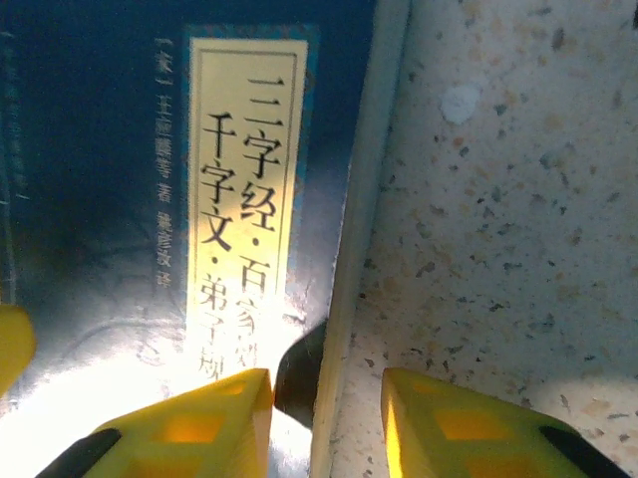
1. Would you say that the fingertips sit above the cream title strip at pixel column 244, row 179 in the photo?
no
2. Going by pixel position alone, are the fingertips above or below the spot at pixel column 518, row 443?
above
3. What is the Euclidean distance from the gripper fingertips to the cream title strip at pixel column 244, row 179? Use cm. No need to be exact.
5
